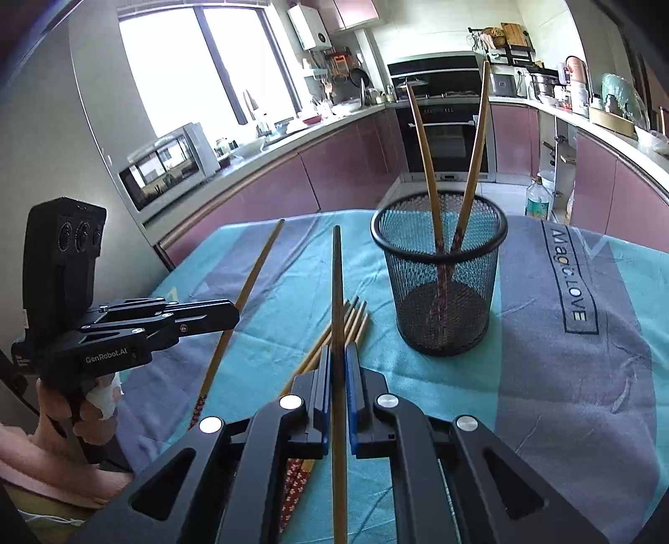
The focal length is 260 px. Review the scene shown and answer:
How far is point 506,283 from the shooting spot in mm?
205

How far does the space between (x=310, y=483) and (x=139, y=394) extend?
25.1cm

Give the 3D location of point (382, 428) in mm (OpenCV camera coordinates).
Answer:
(14, 43, 71)

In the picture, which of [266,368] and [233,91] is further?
[233,91]

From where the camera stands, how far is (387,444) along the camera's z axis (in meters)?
0.065

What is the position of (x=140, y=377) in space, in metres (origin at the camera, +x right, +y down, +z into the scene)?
(-0.262, 0.118, 0.255)

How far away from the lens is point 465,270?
0.126m

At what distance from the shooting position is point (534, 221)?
9.35 inches

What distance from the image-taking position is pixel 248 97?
1.062m

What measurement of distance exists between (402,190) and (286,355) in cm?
219.1

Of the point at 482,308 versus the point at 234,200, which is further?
the point at 234,200

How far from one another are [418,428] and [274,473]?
4.2cm

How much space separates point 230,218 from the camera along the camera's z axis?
75.7 cm

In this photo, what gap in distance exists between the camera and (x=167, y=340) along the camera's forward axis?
120 mm

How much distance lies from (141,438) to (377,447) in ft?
0.911

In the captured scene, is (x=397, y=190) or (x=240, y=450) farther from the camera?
(x=397, y=190)

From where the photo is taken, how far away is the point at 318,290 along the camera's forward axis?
0.280 m
